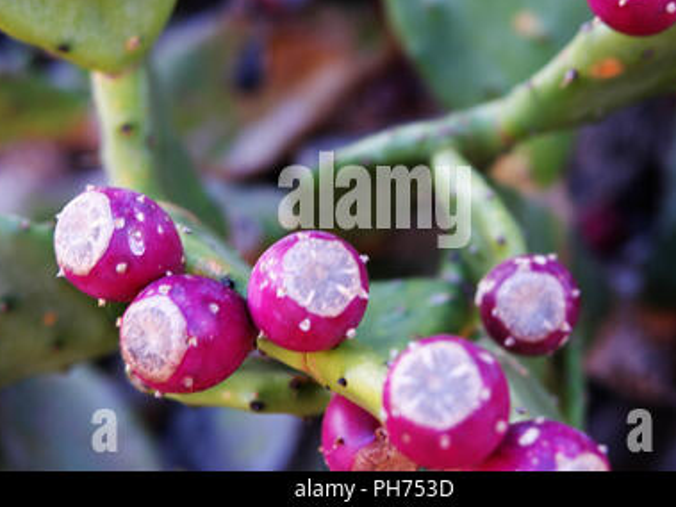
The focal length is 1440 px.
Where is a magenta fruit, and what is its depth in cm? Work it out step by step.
Pixel: (184, 334)
Endpoints: (122, 350), (247, 318)
Size in the image = √((247 − 122)² + (350 − 318)²) = 129 px
True size ≈ 3.8 cm
Depth = focal length × true size / size in the image = 1440 × 3.8 / 129 = 42.4 cm
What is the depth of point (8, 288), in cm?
56.1
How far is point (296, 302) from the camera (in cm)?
42.2
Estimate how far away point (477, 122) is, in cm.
60.8
